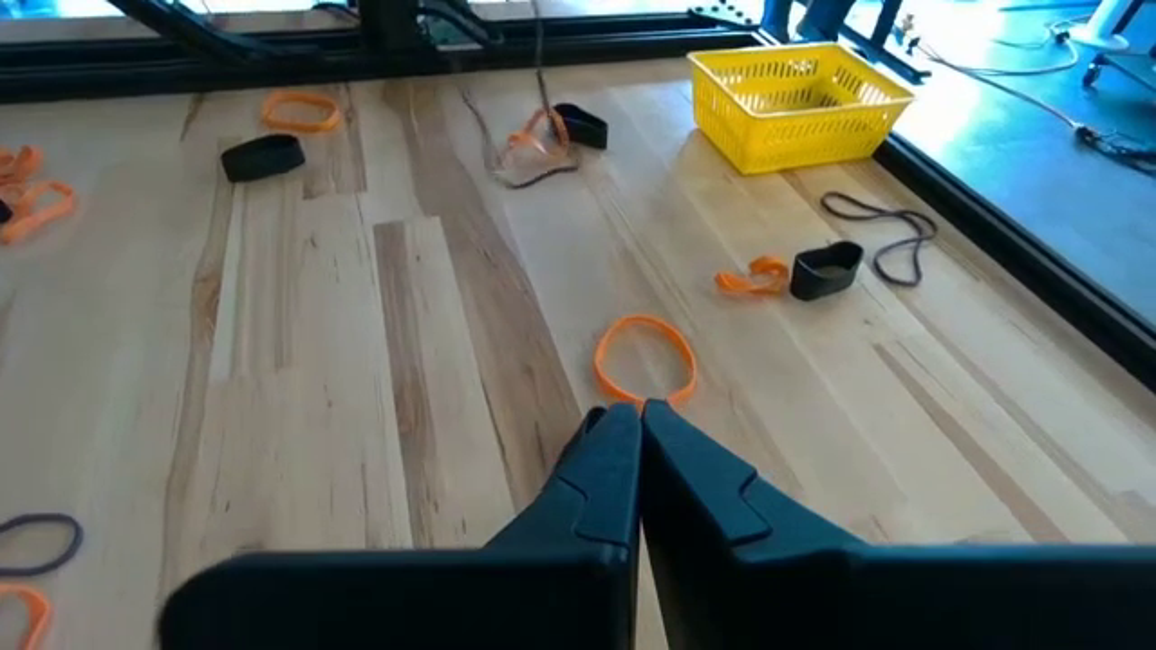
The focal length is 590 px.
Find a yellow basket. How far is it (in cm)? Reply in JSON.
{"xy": [792, 129], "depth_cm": 43.6}
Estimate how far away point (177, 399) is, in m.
0.283
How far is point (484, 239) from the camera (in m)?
0.384
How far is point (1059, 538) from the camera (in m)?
0.265
